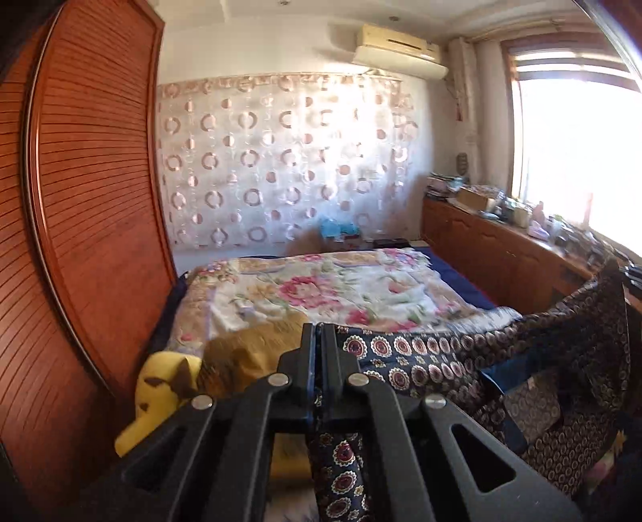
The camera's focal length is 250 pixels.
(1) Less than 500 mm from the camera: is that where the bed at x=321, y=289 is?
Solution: Nope
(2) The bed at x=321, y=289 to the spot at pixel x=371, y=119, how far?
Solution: 1540 mm
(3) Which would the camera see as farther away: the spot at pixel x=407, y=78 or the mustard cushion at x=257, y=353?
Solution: The spot at pixel x=407, y=78
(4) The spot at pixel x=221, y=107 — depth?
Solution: 1496 mm
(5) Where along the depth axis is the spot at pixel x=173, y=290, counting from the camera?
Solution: 1035 mm
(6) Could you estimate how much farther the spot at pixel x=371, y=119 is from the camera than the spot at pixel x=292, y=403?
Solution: 1702 mm
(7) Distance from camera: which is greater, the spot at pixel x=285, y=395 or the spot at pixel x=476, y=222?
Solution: The spot at pixel x=476, y=222
